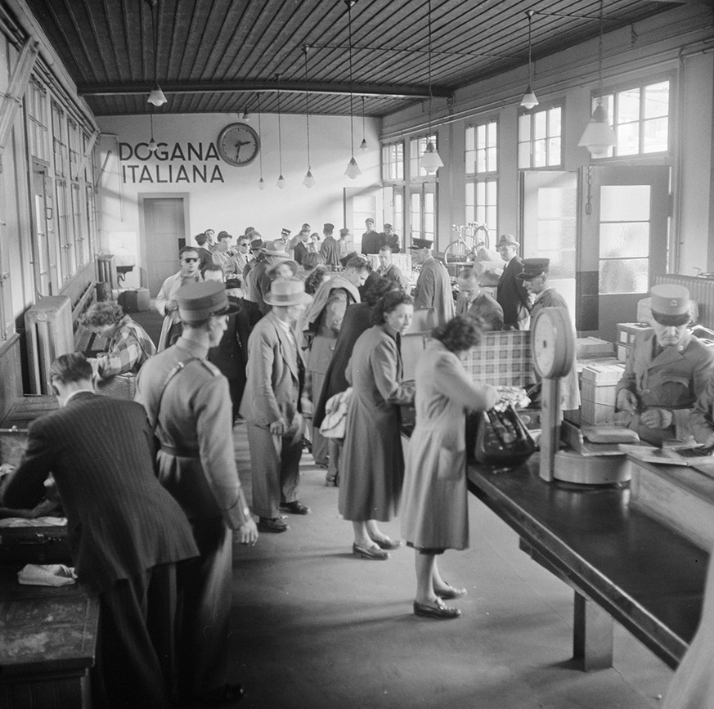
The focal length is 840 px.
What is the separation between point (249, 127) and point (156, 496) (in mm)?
16362

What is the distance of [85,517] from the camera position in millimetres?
2824

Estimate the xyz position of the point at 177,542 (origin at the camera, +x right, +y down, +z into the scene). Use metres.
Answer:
(-0.64, 0.67, 3.00)

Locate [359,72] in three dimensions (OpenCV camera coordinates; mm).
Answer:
(37, -4276, 12688)

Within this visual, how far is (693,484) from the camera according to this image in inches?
106

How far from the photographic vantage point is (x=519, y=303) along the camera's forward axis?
7707 mm

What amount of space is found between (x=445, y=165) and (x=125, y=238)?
7505 millimetres

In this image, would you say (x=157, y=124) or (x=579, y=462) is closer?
(x=579, y=462)

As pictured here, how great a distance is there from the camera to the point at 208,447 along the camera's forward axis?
3076 mm

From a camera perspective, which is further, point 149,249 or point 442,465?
point 149,249

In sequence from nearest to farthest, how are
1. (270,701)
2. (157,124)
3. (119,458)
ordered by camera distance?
(119,458) < (270,701) < (157,124)

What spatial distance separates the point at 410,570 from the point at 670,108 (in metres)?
6.14

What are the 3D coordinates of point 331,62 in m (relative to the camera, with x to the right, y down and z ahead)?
(-0.35, -4.08, 11.70)

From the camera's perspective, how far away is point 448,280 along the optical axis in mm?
7832

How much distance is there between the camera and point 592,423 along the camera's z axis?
7.19 meters

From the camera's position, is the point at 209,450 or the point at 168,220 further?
the point at 168,220

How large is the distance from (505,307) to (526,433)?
14.5 ft

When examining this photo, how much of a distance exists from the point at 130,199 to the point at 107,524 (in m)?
16.4

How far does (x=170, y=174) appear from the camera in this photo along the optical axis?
60.1 ft

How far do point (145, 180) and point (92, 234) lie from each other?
283cm

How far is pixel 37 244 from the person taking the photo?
7.75 m

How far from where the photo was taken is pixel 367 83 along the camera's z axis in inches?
542

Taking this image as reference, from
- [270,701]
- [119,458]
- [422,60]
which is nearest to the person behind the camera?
[119,458]
